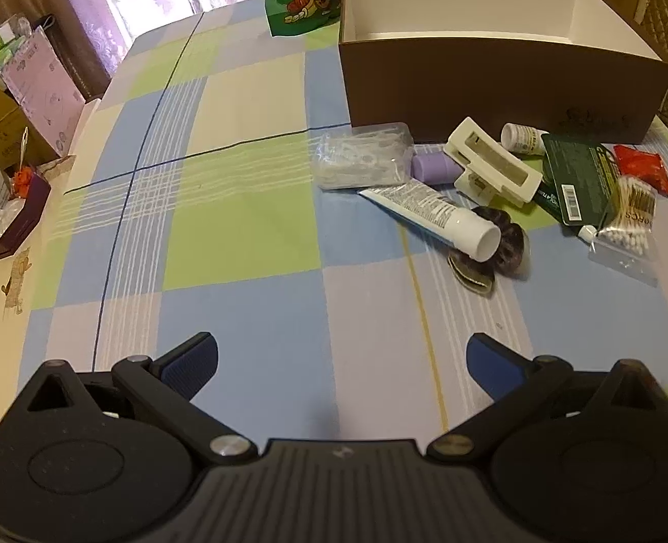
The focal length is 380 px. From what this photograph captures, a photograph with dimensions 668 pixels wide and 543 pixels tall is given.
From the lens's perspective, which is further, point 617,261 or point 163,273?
point 163,273

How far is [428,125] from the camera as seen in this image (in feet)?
1.079

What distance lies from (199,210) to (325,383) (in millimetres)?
208

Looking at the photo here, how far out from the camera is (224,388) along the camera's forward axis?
266mm

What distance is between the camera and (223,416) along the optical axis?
0.256 meters

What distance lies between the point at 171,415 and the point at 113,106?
597mm

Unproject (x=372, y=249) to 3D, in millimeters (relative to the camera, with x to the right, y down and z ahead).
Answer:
(31, -17, 304)

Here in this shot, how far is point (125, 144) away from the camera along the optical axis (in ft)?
1.416

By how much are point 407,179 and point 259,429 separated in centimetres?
22.8

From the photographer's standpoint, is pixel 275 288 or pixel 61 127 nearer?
pixel 275 288

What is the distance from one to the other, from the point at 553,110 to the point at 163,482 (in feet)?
1.264

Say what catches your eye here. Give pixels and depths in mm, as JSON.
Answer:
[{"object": "open brown box", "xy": [498, 81], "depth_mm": 277}, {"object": "dark scrunchie", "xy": [501, 250], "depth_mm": 252}, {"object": "red packet", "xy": [642, 166], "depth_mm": 269}, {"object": "green card pack", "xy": [579, 178], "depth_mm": 273}, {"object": "white tube", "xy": [437, 217], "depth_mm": 260}, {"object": "small white bottle", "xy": [524, 137], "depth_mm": 304}]

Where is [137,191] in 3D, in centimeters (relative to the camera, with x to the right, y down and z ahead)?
(-22.3, -8.7, 38.4)

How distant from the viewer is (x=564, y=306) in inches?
9.97

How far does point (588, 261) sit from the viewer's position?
10.45 inches

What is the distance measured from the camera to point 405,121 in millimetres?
329

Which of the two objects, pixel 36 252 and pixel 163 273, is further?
pixel 36 252

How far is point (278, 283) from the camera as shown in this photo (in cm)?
30.2
